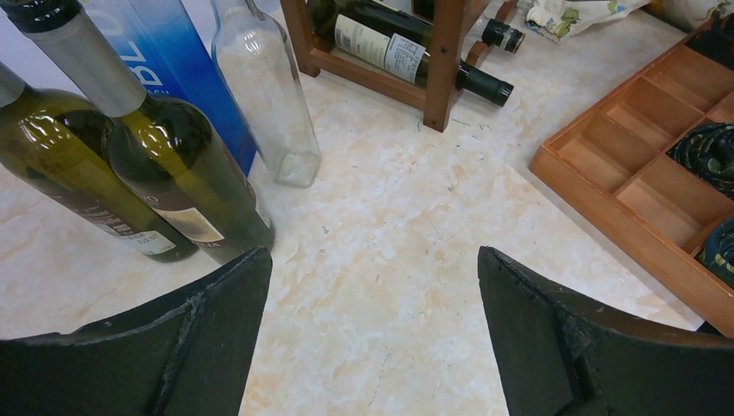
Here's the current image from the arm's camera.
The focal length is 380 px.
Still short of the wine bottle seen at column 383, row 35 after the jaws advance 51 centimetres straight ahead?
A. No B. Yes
A.
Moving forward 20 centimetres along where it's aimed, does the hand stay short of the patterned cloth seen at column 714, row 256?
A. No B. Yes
A.
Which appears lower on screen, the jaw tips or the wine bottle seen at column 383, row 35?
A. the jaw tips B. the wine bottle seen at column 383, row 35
A.
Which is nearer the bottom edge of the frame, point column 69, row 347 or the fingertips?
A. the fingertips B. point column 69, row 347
B.
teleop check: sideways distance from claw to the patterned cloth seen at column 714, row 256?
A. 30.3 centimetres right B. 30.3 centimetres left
A.
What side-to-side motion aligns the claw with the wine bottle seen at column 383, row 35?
1.3 centimetres right
